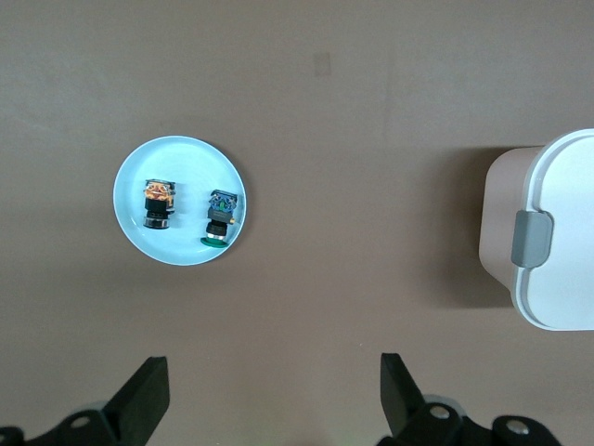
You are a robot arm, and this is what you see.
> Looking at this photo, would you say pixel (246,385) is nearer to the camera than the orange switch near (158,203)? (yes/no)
no
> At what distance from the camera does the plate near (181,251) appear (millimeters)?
538 mm
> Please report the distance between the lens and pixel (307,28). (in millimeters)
481 mm
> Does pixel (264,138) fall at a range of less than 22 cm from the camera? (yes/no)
no
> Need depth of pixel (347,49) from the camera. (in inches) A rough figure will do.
19 in
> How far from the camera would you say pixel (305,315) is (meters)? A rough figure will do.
0.58 m
